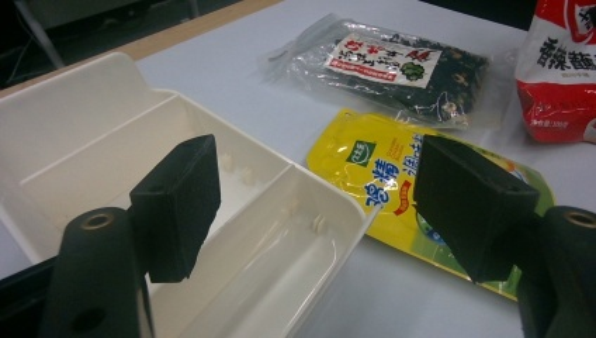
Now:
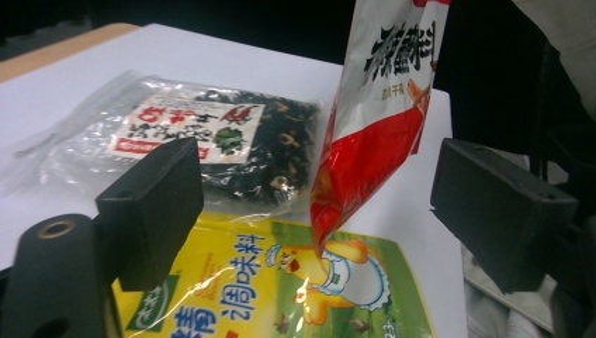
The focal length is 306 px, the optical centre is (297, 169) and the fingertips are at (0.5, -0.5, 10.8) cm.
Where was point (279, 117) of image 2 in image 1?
[453, 62]
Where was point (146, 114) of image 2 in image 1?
[350, 45]
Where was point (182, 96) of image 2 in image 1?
[373, 36]
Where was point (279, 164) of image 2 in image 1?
[450, 94]
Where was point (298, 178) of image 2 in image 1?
[465, 107]
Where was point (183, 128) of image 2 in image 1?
[377, 58]
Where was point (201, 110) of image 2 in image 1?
[389, 48]
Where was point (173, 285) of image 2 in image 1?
[372, 147]
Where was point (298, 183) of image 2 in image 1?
[465, 110]
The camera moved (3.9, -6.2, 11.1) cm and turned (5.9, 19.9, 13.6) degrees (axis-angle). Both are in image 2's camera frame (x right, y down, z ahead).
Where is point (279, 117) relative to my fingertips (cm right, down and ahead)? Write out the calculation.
In image 1: (453, 62)
Lens distortion: small, but the point shifts too little to triangulate reliably
Estimated depth ≈ 29.9 cm
Right of the camera = (x - centre x) · depth / focal length = (279 - 297) · 29.9 / 306 = -1.8 cm
Down from the camera = (y - centre y) · depth / focal length = (117 - 169) · 29.9 / 306 = -5.1 cm
From the fingertips = (right, down, depth) - fingertips = (-1.8, -5.1, 29.9) - (0.5, -0.5, 10.8) = (-2.3, -4.6, 19.1) cm
Between the fingers? no
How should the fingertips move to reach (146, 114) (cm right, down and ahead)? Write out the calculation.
In image 1: (350, 45)
Lens distortion: small
With the camera's turn undone = (350, 45) rotated by (-5.9, -19.9, -13.6) degrees = (217, 82)
Disparity in x = 217 - 146 = 71 px
Pixels from centre = 217 - 297 = -80 px
Depth = (focal length · move right - pixels from centre · move ahead) / disparity = (306 · 3.9 - (-80) · 11.1) / 71 = (1193.4 - (-888)) / 71 = 2081.4 / 71 = 29.3 cm
Right of the camera = (x - centre x) · depth / focal length = (146 - 297) · 29.3 / 306 = -14.5 cm
Down from the camera = (y - centre y) · depth / focal length = (114 - 169) · 29.3 / 306 = -5.3 cm
From the fingertips = (right, down, depth) - fingertips = (-14.5, -5.3, 29.3) - (0.5, -0.5, 10.8) = (-15.0, -4.8, 18.5) cm
Between the fingers? no
